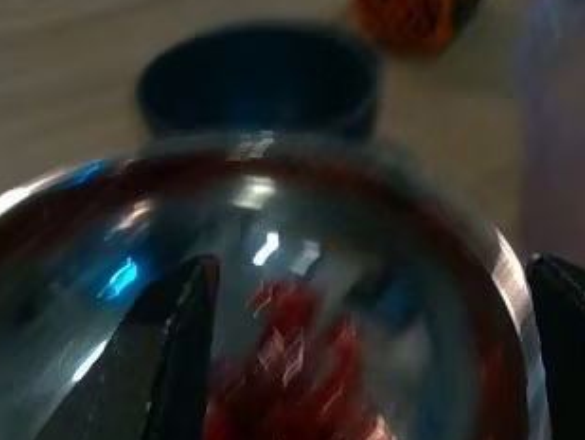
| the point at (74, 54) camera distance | 429 mm |
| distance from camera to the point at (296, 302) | 214 mm |
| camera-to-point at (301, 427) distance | 194 mm |
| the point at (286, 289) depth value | 216 mm |
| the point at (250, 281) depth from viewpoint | 219 mm |
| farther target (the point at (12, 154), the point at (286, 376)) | the point at (12, 154) |
